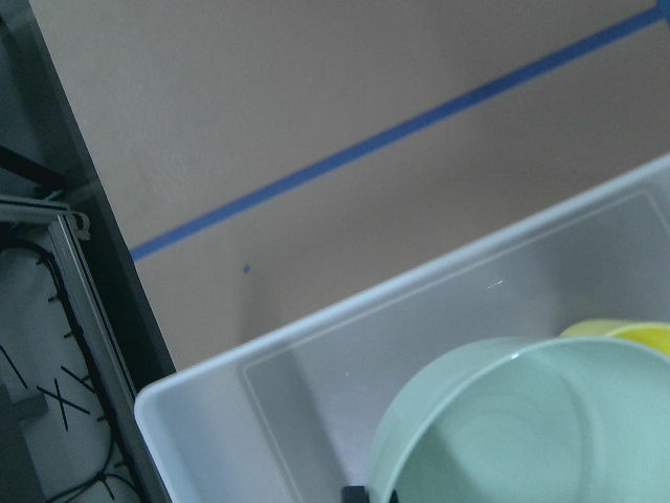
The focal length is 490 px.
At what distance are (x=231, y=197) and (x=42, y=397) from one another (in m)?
1.12

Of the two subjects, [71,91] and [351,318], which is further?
[71,91]

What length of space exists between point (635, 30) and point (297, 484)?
367 mm

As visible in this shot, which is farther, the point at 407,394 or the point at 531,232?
the point at 531,232

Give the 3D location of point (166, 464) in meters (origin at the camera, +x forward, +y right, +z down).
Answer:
(0.249, -0.086, 0.107)

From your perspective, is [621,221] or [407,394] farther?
[621,221]

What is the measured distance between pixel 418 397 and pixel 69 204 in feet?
4.35

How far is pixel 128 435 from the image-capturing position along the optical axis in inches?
44.80

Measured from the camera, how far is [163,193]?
1.178ft

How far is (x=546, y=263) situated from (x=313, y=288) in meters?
0.15

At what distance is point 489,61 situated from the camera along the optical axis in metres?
0.31

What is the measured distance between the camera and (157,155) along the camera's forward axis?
360 millimetres

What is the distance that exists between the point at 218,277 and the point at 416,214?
0.483 ft

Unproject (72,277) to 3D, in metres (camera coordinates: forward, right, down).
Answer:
(1.162, -0.627, 0.054)

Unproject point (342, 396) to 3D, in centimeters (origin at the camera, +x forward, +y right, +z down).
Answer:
(33.2, 0.5, 9.7)

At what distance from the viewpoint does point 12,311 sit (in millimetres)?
1201

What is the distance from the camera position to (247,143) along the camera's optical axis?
345mm

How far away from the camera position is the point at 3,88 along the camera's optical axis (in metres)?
1.32

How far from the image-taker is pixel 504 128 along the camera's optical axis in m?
0.31

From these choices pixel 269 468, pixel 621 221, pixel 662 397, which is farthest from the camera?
pixel 269 468

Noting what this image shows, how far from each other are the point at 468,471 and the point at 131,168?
1.000ft

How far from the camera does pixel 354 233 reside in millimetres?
331

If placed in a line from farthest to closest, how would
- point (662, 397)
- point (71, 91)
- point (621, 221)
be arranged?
1. point (71, 91)
2. point (621, 221)
3. point (662, 397)
